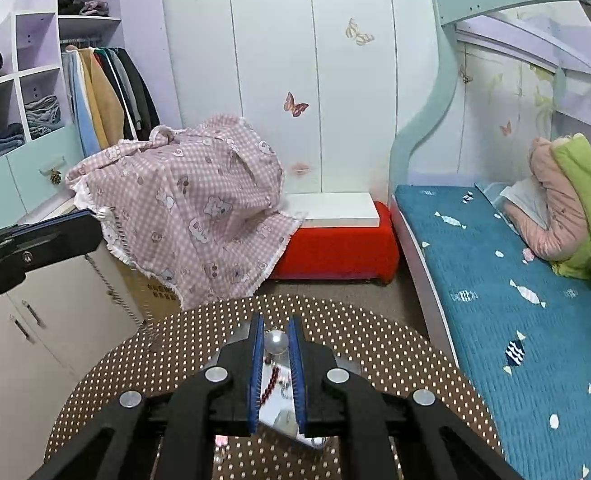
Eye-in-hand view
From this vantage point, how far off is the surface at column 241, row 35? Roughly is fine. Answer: 1.10 metres
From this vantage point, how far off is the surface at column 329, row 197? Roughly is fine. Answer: 1.48 metres
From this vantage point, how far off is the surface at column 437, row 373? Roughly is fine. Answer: 0.29 metres
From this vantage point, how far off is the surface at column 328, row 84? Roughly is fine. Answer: 1.22 metres
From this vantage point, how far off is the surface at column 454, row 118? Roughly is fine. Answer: 1.21 metres
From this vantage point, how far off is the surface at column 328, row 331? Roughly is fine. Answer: 0.37 metres
